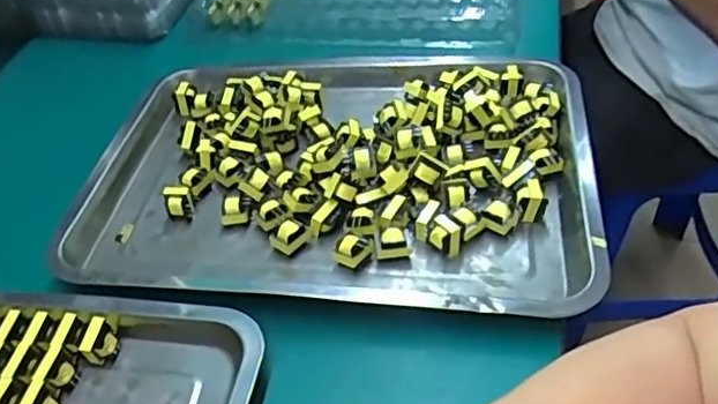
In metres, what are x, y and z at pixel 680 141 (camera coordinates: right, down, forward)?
(0.440, -0.080, 0.920)

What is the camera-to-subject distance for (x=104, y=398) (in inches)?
15.48

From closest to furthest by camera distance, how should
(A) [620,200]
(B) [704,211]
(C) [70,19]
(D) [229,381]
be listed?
(D) [229,381] < (C) [70,19] < (A) [620,200] < (B) [704,211]

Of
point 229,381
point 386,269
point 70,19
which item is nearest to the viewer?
point 229,381

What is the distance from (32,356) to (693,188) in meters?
0.927

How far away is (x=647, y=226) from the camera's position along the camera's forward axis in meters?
1.449

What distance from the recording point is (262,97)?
0.561 m

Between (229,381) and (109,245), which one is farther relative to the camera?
(109,245)

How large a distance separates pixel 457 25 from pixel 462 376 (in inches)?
14.74

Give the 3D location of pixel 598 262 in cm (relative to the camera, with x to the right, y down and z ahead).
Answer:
(15.0, 3.9, 41.3)

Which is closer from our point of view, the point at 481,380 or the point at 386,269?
the point at 481,380

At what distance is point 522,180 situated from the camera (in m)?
0.475

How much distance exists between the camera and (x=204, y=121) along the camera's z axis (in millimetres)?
581

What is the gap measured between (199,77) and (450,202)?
28.8 cm

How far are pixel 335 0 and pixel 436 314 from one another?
1.419 ft

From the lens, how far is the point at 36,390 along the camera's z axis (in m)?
0.376

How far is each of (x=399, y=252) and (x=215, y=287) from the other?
0.128 m

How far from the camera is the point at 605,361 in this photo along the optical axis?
34.1cm

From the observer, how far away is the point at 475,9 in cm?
65.2

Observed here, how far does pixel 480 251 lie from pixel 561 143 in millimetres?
128

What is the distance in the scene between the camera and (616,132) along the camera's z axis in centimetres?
93.4

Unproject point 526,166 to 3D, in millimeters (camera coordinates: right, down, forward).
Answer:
(120, -24, 477)

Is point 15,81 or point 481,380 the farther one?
point 15,81
